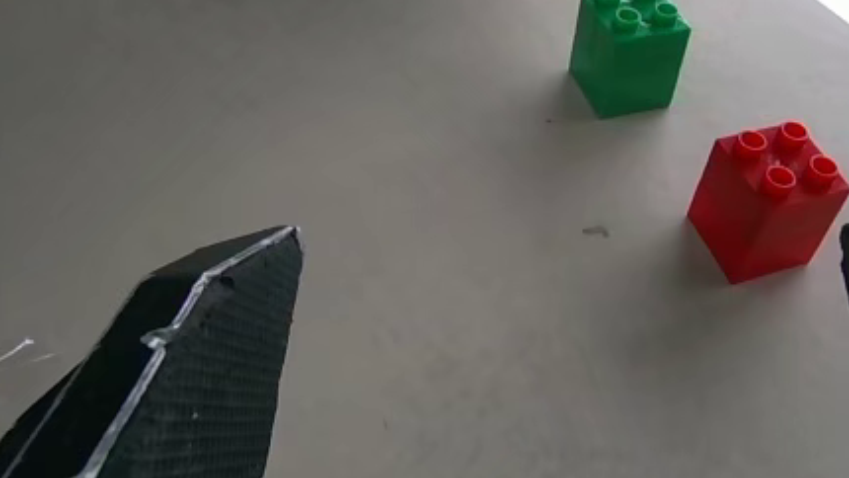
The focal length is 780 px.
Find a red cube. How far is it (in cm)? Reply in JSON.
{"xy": [767, 202], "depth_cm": 22.1}
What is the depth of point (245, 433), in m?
0.082
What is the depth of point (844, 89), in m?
0.316
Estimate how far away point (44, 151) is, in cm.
26.0
